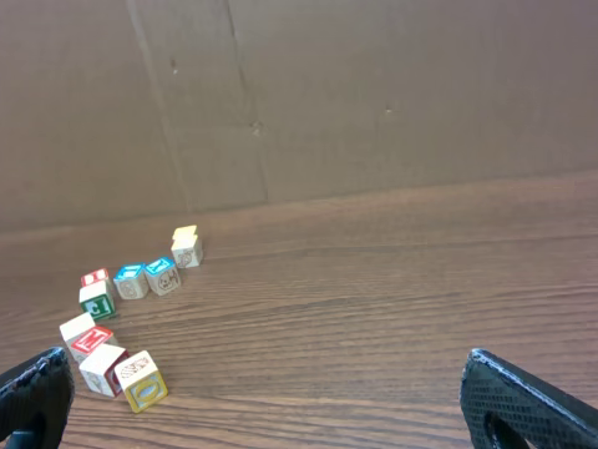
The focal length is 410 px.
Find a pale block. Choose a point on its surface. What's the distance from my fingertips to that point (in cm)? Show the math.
Where the fingertips would meet: at (263, 371), depth ≈ 9.5 cm
Pale block: at (163, 280), depth ≈ 47.0 cm
Ahead = object depth − fingertip depth = 47.0 − 9.5 = 37.5 cm
Right of the fingertips ≈ -11.7 cm
Down from the fingertips ≈ 3.1 cm
Total distance = √(ahead² + right² + down²) = √(37.5² + (-11.7)² + 3.1²) = 39.4 cm
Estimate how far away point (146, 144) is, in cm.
65.3
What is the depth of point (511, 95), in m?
0.515
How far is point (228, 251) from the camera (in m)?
0.540
